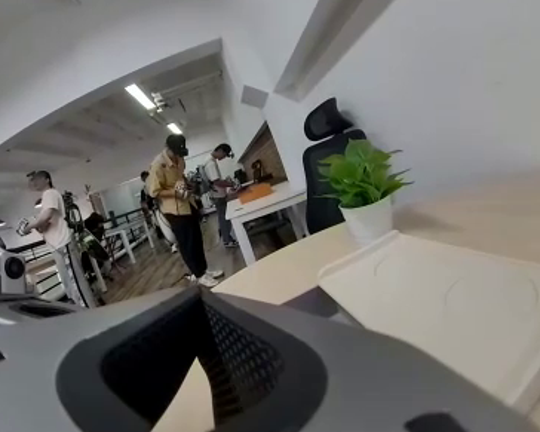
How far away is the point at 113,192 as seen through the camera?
13.800 feet

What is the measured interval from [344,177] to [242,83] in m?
1.532

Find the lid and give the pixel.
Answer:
[451, 308]

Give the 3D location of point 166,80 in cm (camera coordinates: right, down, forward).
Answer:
(-160.3, -223.3, 294.1)

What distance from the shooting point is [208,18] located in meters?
1.435

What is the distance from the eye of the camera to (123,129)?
394.0 centimetres

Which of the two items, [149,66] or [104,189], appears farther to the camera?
[104,189]

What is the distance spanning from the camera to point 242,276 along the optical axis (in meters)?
0.582

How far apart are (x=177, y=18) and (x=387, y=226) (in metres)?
2.191

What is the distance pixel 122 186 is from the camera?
4.230 metres

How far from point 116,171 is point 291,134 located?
4368 millimetres

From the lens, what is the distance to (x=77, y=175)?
12.715 feet

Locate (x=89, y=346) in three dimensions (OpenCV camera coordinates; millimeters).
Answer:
(-47, 41, 47)

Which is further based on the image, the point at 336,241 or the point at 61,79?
the point at 61,79

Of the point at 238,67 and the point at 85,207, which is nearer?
the point at 238,67

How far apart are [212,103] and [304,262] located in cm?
477.2

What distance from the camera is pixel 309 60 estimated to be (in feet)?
3.813

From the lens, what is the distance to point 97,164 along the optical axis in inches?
156.25
